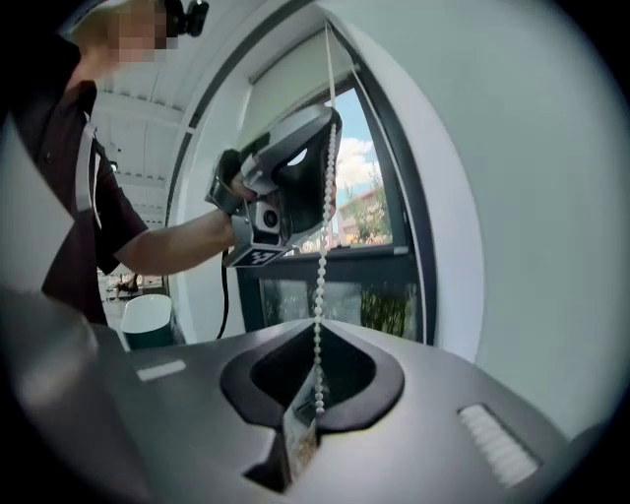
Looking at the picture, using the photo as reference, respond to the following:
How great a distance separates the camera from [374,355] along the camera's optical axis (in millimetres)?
60

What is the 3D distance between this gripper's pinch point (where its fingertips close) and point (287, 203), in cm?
12.6

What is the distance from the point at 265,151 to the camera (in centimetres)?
11.5

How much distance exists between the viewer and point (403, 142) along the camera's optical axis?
0.261 meters

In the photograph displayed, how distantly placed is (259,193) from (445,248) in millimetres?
322

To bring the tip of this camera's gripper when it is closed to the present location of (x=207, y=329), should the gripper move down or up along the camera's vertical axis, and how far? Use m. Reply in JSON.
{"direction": "down", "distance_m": 0.278}

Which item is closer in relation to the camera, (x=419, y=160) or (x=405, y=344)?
(x=405, y=344)

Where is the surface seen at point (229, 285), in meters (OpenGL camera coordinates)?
(-0.410, -0.162, -0.616)

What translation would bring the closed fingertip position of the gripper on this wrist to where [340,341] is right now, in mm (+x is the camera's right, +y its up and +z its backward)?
(19, 0, 27)

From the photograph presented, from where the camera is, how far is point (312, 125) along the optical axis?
9.9 centimetres

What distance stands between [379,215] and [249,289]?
607mm

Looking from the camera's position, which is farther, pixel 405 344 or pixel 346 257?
pixel 346 257

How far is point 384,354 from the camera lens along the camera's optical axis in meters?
0.060

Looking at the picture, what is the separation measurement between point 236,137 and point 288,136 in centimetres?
92.4

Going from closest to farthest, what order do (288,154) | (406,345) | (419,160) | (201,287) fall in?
(406,345), (288,154), (419,160), (201,287)

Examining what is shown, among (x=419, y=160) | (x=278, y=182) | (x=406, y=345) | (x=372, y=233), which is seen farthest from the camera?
(x=372, y=233)

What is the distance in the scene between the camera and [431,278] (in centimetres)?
25.0

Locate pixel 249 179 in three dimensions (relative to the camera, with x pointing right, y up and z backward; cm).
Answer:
(-7.1, 7.3, -13.6)

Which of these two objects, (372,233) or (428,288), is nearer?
(428,288)

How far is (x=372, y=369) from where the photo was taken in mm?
56

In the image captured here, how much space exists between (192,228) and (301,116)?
192 mm

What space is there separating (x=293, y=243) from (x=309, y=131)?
11.7 centimetres

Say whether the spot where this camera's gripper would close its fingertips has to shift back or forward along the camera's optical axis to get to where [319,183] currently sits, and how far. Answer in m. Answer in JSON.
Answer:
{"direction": "forward", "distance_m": 0.039}

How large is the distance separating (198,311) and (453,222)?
0.841 metres

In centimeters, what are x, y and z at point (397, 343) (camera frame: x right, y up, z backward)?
(4.2, -5.0, -6.7)

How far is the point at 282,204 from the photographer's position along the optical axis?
16.5cm

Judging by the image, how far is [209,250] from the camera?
0.185 metres
